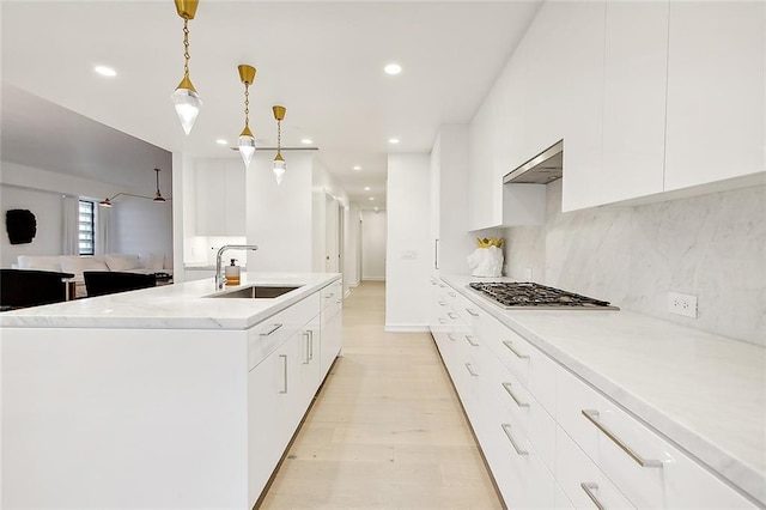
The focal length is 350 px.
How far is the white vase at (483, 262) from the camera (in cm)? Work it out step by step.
Endpoints: (467, 259), (504, 259)
True size ~ 34.7 cm
Apparent size = 504 - 467 = 37 px
Distance from the camera = focal length * true size / apparent size = 350 * 34.7 / 37 = 328.2 cm
